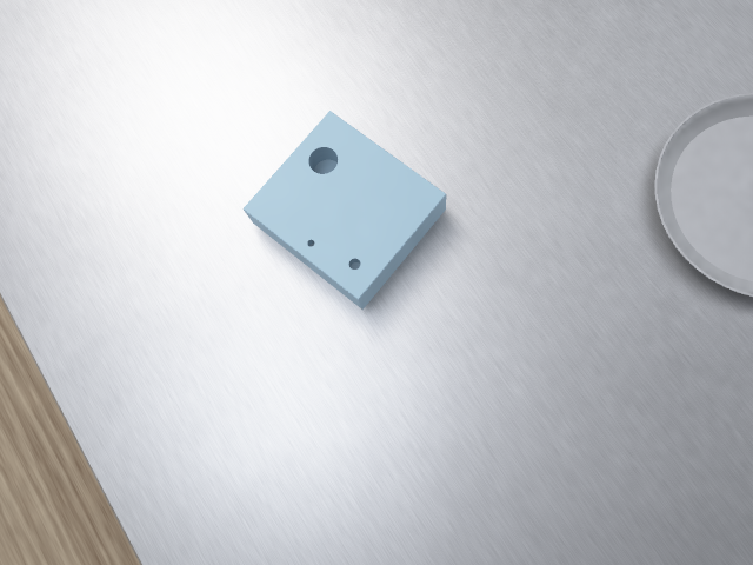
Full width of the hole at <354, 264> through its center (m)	0.008 m
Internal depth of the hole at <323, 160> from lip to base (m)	0.021 m
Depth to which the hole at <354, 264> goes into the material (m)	0.009 m
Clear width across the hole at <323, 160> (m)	0.020 m
